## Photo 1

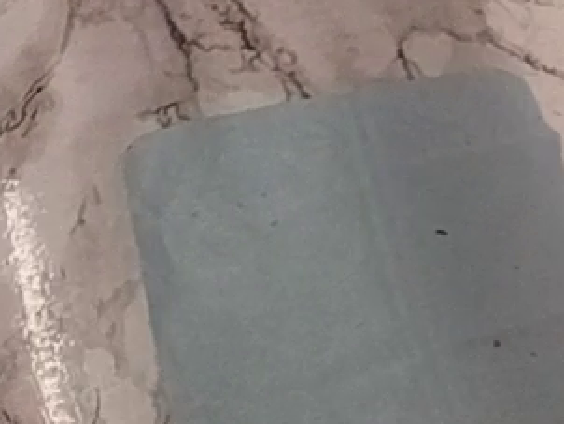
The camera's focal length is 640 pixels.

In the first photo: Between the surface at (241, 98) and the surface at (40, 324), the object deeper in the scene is the surface at (241, 98).
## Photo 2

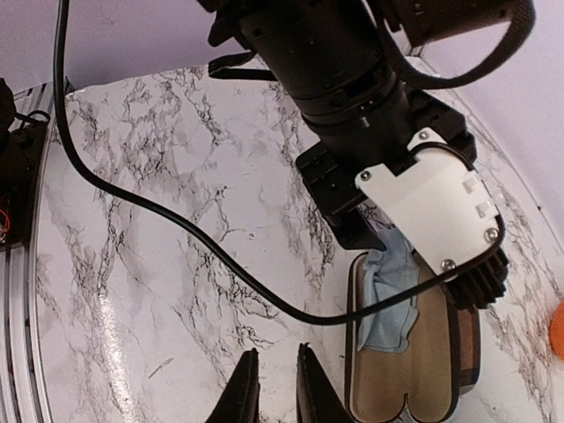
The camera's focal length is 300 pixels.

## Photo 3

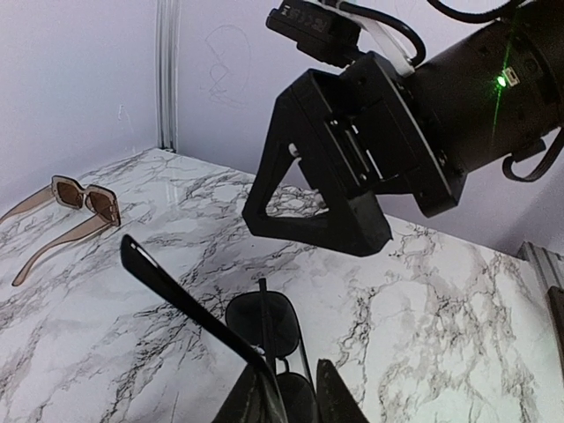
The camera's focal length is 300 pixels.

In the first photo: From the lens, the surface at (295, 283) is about 17.7 centimetres away.
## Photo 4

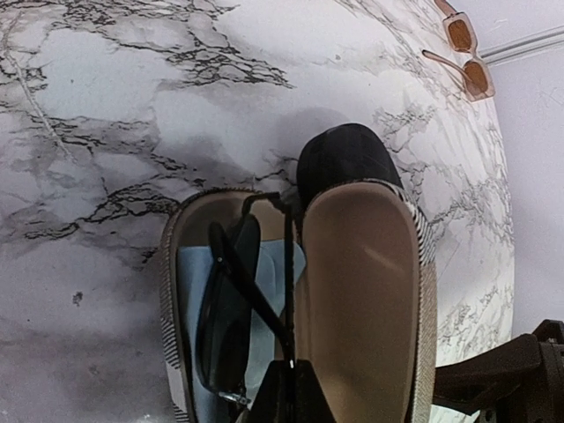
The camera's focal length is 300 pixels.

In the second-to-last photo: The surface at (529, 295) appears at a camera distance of 26.1 centimetres.
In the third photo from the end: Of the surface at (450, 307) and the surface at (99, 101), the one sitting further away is the surface at (99, 101).
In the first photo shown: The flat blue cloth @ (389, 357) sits 16.9 centimetres from the camera.
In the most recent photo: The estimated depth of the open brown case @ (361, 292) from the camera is 9.3 centimetres.
